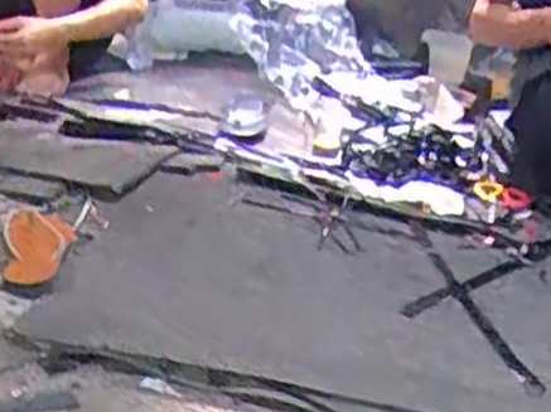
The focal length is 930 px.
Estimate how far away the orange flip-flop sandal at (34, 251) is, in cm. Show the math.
Endpoints: (32, 208), (32, 286)
Actual span ≈ 11.3 cm
Apparent span = 286 − 208 = 78 px
Depth = focal length × actual span ÷ apparent span = 930 × 11.3 ÷ 78 = 134.7 cm
